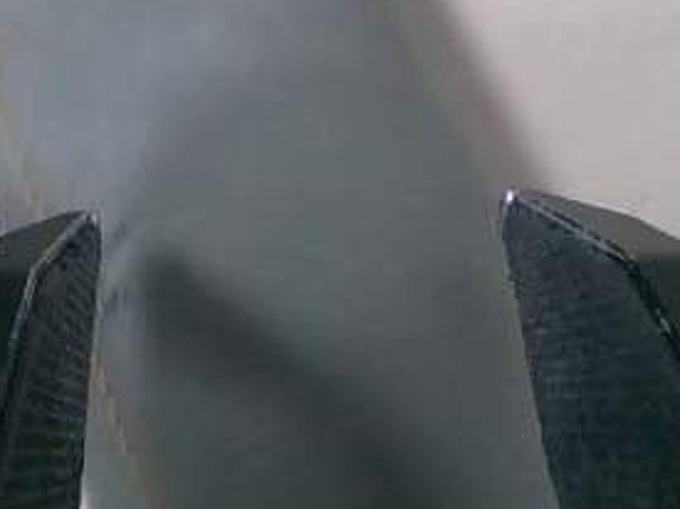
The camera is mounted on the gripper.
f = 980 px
**Question:** Is the spot at (337, 90) in excess of 28 cm from the lens? Answer in JSON.
**Answer:** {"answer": false}

**Question:** Is the spot at (673, 186) further back in the scene than the spot at (268, 411)? Answer in JSON.
**Answer:** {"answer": true}

**Question:** How far into the scene is the spot at (1, 58), counting from the camera, in centimeters? Answer in JSON.
**Answer:** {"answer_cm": 12.6}

**Question:** Find the depth of the spot at (555, 18). [centimeters] Answer in JSON.
**Answer:** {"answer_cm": 14.2}

